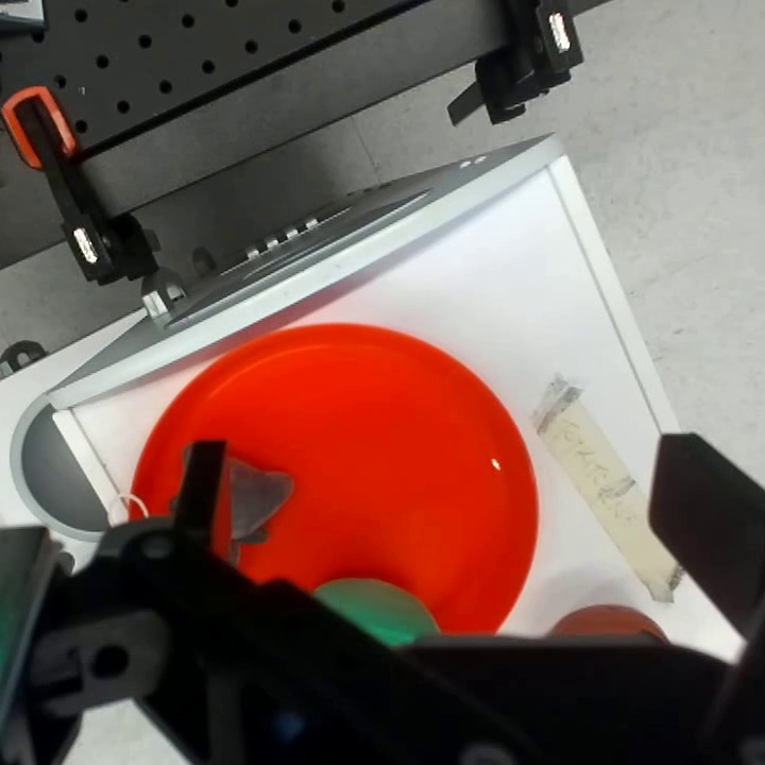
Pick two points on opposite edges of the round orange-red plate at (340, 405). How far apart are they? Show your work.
Physical span ≈ 17.2 cm
Opposite edges: (165, 412), (536, 514)
Span in the image = √((536 − 165)² + (514 − 412)²) = 385 px
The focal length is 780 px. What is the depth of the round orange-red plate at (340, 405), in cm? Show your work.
Distance from the camera = focal length × physical span ÷ span in the image = 780 × 17.2 ÷ 385 = 34.8 cm
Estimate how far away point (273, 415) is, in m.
0.35
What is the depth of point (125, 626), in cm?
11.0
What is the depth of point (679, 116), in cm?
111.4
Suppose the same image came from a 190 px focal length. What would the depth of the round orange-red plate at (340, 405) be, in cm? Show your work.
Distance from the camera = focal length × physical span ÷ span in the image = 190 × 17.2 ÷ 385 = 8.5 cm
